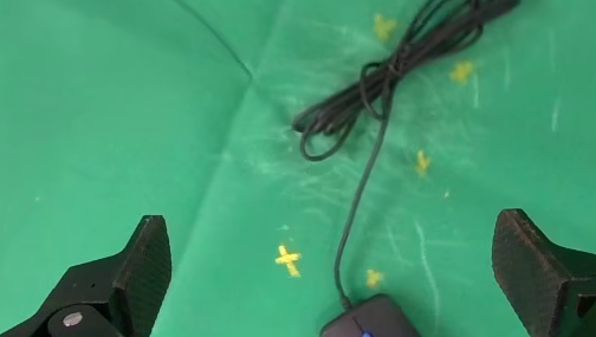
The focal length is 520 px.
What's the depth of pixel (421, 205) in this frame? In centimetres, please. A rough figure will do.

32 cm

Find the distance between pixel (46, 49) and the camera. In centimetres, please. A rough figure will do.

26 cm

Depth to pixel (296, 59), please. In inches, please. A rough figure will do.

11 in

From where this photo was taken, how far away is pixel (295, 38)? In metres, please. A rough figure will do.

0.28 m

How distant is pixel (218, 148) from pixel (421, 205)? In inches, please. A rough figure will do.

5 in

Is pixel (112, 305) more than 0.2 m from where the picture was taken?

no

